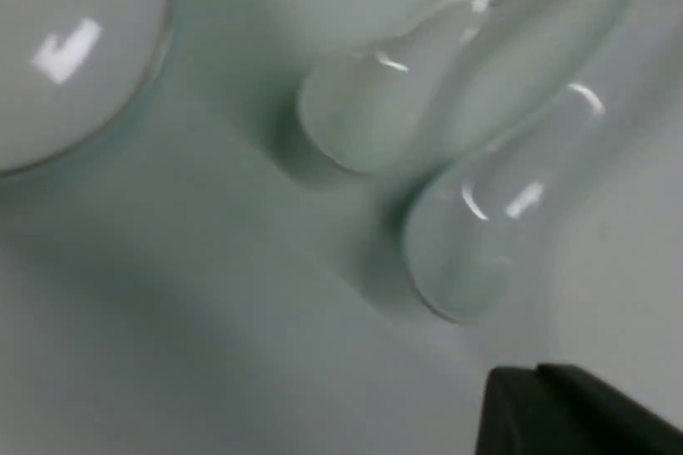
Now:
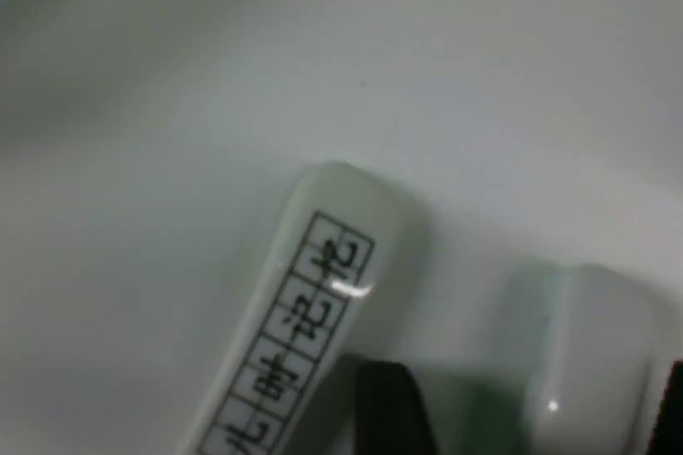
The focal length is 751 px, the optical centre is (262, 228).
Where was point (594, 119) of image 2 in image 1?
out of view
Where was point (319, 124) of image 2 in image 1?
out of view
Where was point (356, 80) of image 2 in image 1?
out of view
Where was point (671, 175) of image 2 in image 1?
out of view
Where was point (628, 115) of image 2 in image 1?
out of view
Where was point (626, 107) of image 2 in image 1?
out of view
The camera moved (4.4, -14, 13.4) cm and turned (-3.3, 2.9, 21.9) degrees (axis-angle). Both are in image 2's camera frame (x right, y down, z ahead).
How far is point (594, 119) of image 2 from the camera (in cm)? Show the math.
Match in image 1: out of view, so can't triangulate
Depth ~ 12.8 cm
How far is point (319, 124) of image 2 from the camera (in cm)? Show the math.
Match in image 1: out of view, so can't triangulate
Depth ~ 12.3 cm
